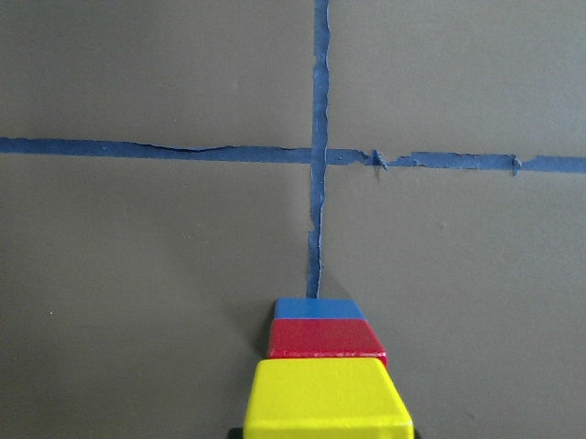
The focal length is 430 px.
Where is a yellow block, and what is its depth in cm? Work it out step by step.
Pixel: (308, 398)
Opposite edges: (250, 398), (400, 398)
Apparent span = 400 - 250 = 150 px
True span ≈ 4.9 cm
Distance = focal length × true span / apparent span = 430 × 4.9 / 150 = 14.0 cm
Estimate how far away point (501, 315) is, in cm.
27.4
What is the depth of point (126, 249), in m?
0.268
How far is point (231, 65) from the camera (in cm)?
26.3
